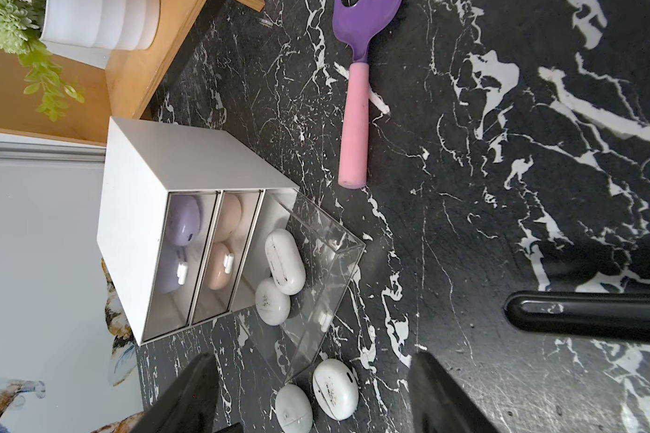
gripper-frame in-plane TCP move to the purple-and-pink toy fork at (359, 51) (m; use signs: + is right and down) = 0.038, -0.065
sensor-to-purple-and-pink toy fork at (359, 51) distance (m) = 0.282
